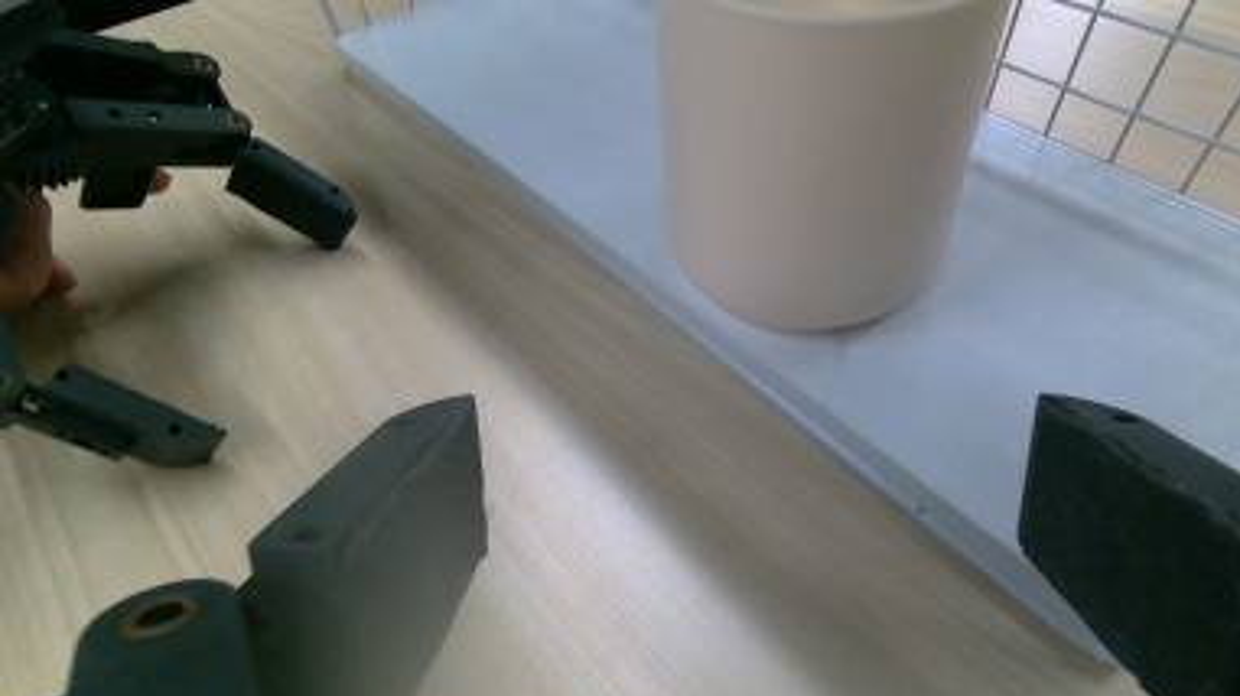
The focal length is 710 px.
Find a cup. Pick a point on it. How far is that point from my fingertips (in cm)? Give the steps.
Where the fingertips would meet: pixel (744, 430), depth ≈ 11.2 cm
Cup: pixel (821, 154), depth ≈ 15.7 cm
Forward = object depth - fingertip depth = 15.7 - 11.2 = 4.5 cm
Right of the fingertips ≈ 2.1 cm
Down from the fingertips ≈ -5.9 cm
Distance = √(forward² + right² + down²) = √(4.5² + 2.1² + (-5.9)²) = 7.7 cm
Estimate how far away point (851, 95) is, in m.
0.146
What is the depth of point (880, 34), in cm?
13.6
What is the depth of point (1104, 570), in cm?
8.4
